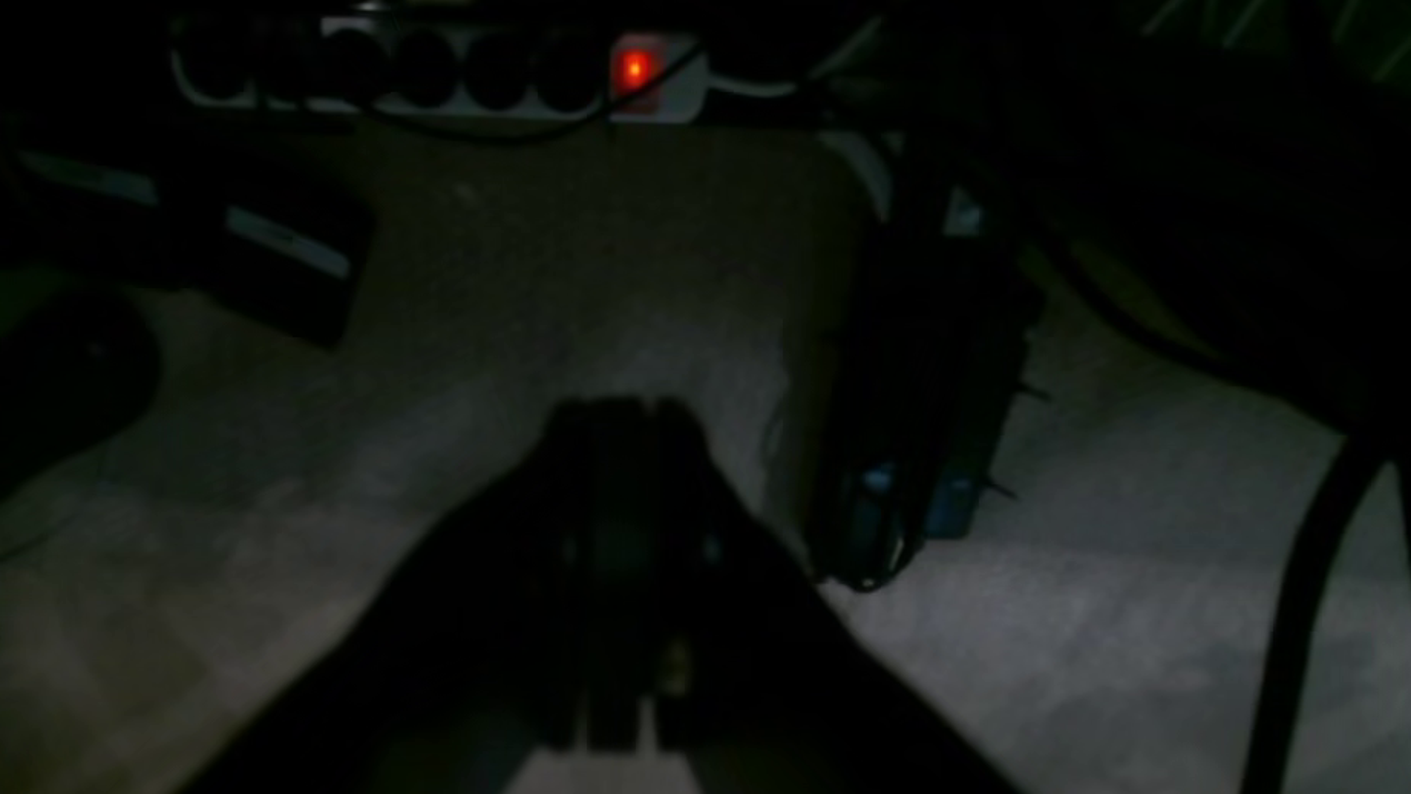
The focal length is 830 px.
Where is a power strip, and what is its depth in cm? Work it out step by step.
Location: (441, 71)
Edge pixels: (170, 58), (709, 78)
Apparent size = sqrt((709 - 170)^2 + (78 - 58)^2) = 539 px
True size: about 26.4 cm
Distance = focal length * true size / apparent size = 830 * 26.4 / 539 = 40.7 cm
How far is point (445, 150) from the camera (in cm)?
50.3
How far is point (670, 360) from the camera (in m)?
0.559
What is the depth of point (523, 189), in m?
0.511
